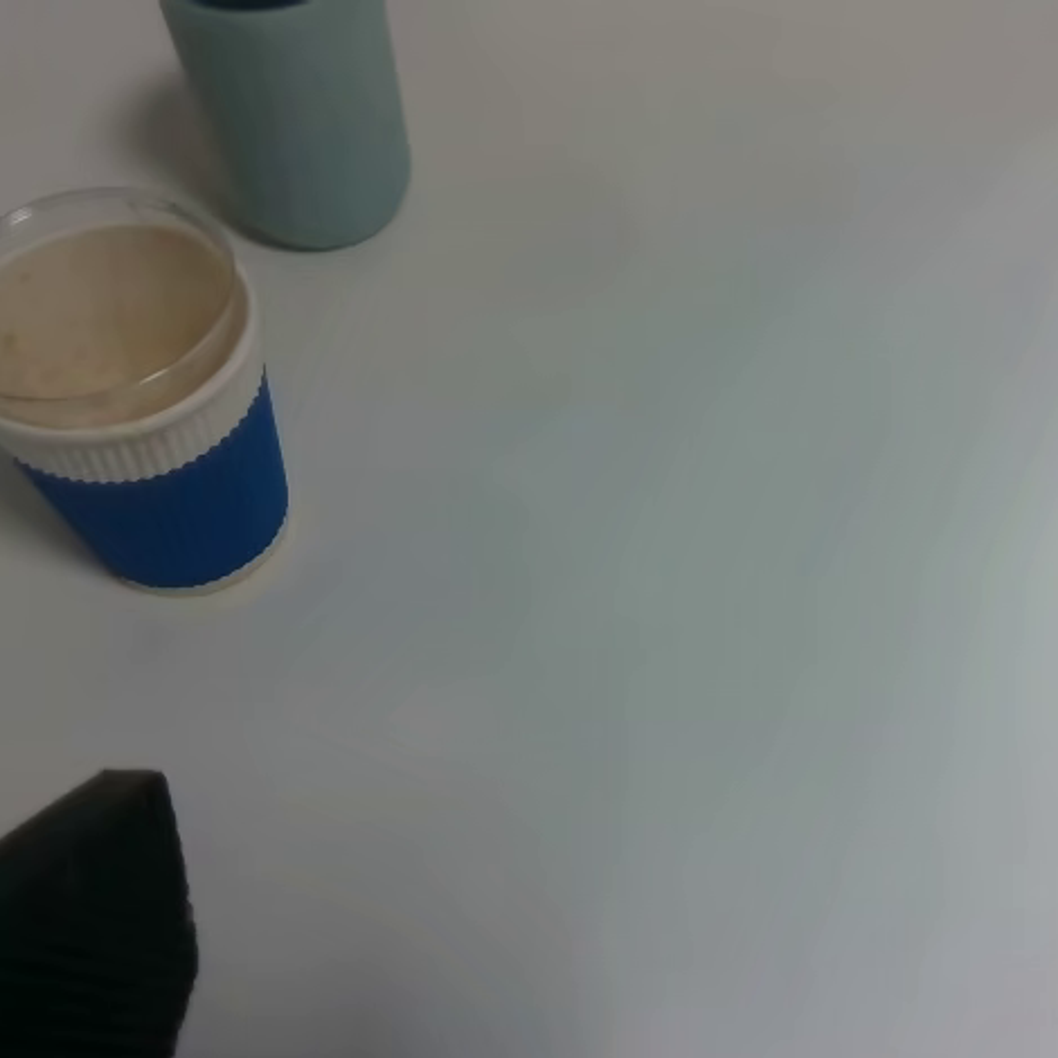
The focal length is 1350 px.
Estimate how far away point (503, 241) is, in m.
0.481
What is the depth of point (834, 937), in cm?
33.5
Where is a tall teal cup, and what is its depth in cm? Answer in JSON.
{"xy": [298, 127], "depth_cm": 41.5}
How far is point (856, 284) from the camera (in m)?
0.479
